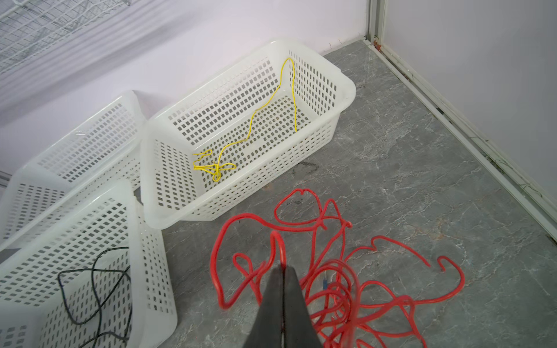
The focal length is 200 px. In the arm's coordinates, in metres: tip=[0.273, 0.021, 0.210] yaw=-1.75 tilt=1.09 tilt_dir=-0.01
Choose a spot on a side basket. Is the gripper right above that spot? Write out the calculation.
Side basket: pixel (206, 122)
Spot straight below the gripper: (328, 297)
Gap right in the picture ≈ -0.223 m
Gap up in the picture ≈ 0.322 m
Picture right, in the arm's axes = (cos(yaw), sin(yaw)) = (cos(-1.75), sin(-1.75)) = (-0.178, -0.984)
Picture up, in the arm's axes = (-sin(yaw), cos(yaw)) = (0.984, -0.178)
Move = gap right × picture right + gap up × picture up = -0.223 × (-0.178, -0.984) + 0.322 × (0.984, -0.178) = (0.357, 0.162) m
Goal = tip + move = (0.273, 0.021) + (0.357, 0.162) = (0.630, 0.183) m
Distance to move = √(0.357² + 0.162²) = 0.392 m
Lined up (within 0.02 m)? 0.392 ≥ 0.02, so no
